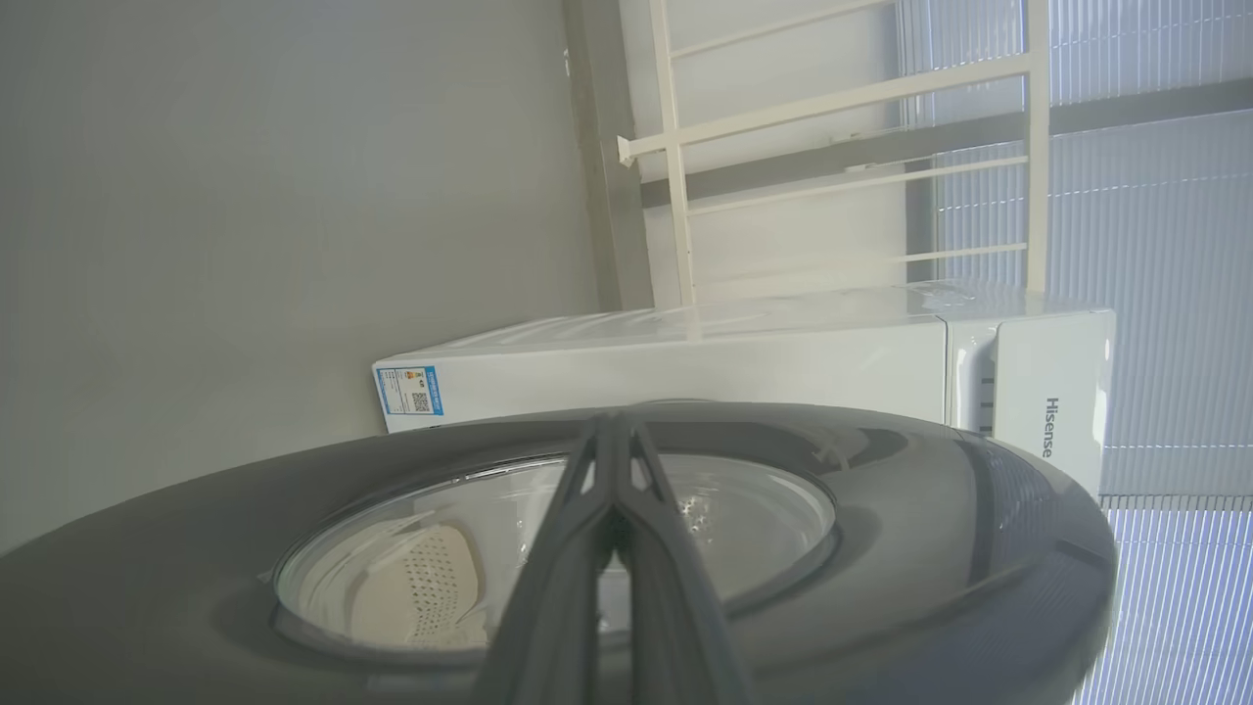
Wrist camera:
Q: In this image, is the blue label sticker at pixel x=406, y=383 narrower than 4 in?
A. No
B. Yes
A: B
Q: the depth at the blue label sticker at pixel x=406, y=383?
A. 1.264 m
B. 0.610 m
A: B
